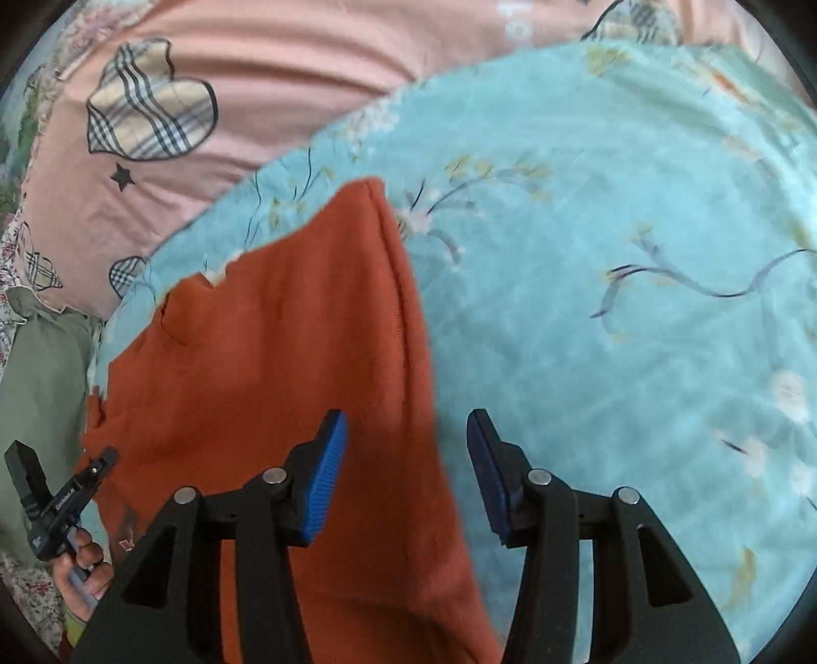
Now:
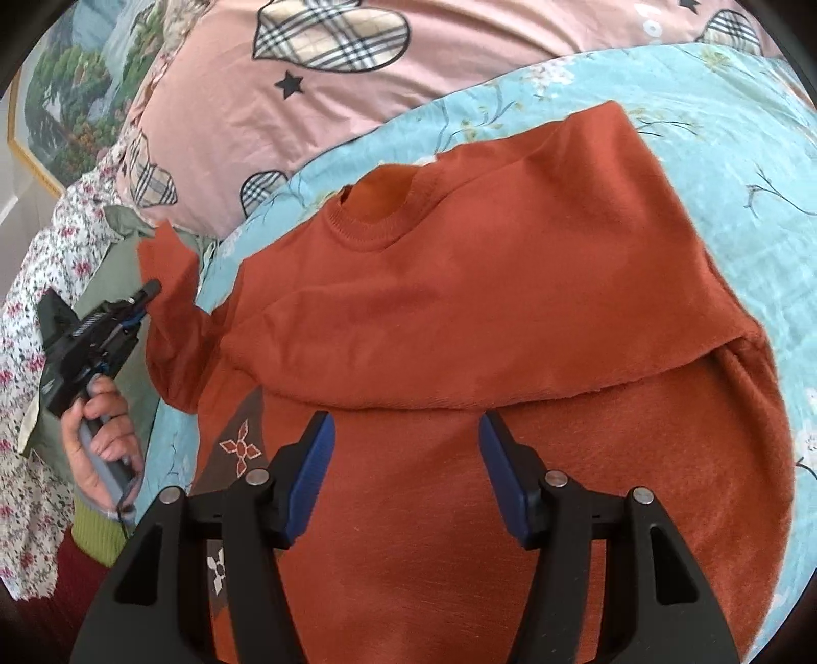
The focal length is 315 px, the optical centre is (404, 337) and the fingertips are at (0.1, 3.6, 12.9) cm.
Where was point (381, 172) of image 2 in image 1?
[183, 288]
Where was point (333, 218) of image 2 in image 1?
[159, 333]
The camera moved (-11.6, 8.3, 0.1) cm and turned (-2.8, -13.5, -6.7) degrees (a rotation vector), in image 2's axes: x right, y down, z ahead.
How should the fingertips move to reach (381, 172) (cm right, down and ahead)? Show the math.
Match in image 1: (183, 288)
Lens distortion: too large to triangulate
Estimated depth: about 27.5 cm
Right of the camera: about -2.2 cm
Down from the camera: about -15.9 cm
Offset = (right, down, depth) - fingertips = (-2.2, -15.9, 27.5) - (0.1, 3.6, 12.9) = (-2.3, -19.5, 14.6) cm
Between the fingers? no
